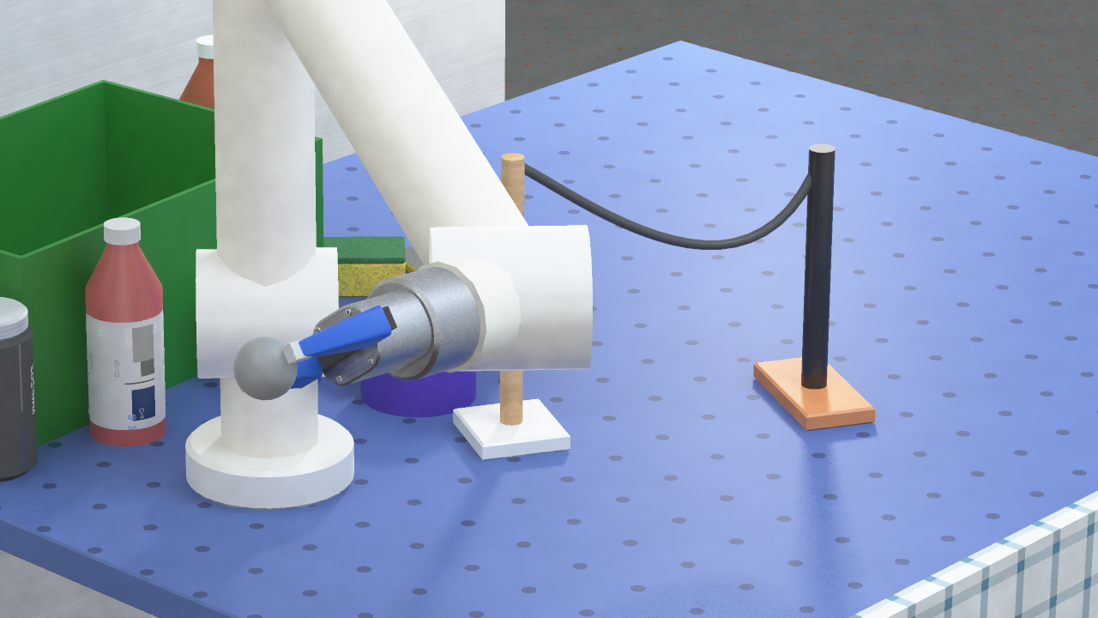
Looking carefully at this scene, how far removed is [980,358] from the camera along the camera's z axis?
3.780m

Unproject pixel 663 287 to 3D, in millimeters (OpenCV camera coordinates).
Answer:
(104, -20, 3933)

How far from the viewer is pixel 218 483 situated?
11.362 ft

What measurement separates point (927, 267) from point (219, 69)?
0.858 metres

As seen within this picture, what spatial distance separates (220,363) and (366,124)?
331 millimetres

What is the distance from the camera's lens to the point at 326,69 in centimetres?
323.3

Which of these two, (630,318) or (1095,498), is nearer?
(1095,498)

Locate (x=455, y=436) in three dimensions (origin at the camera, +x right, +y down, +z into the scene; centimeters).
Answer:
(-7.8, 10.6, 360.8)

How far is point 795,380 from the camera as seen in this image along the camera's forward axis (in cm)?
368.9

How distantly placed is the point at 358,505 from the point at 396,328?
0.527m

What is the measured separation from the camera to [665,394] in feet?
12.130

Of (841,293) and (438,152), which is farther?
(841,293)

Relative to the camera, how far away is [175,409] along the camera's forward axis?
11.994 feet

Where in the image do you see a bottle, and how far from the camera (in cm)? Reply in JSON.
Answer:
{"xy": [125, 342], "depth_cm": 354.8}

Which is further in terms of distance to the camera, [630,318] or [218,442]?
[630,318]

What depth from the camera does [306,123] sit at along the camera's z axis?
341.2 centimetres

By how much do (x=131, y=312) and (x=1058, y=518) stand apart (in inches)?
31.90

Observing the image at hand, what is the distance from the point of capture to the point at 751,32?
22.202 ft
